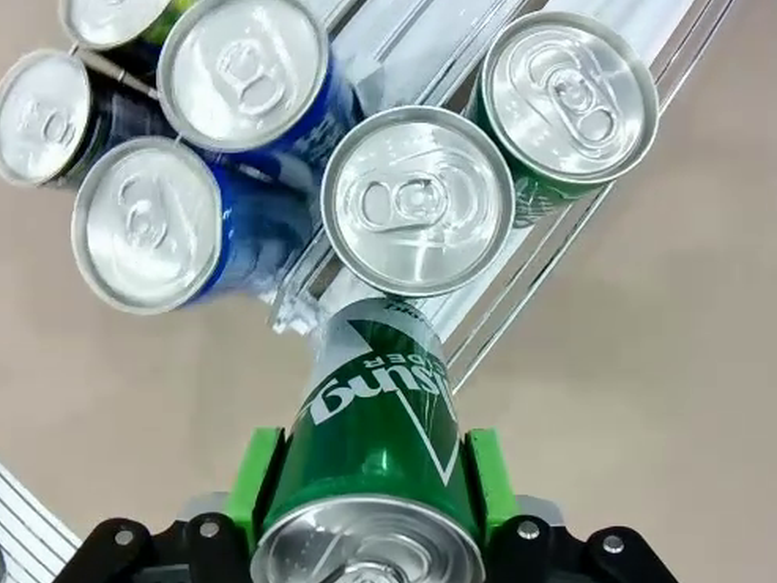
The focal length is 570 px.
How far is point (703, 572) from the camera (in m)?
0.290
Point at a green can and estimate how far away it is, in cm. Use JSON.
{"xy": [369, 553], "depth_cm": 10.1}
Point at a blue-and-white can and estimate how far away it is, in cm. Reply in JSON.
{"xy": [172, 230], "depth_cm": 15.8}
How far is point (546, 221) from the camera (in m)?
0.283
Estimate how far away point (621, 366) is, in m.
0.286
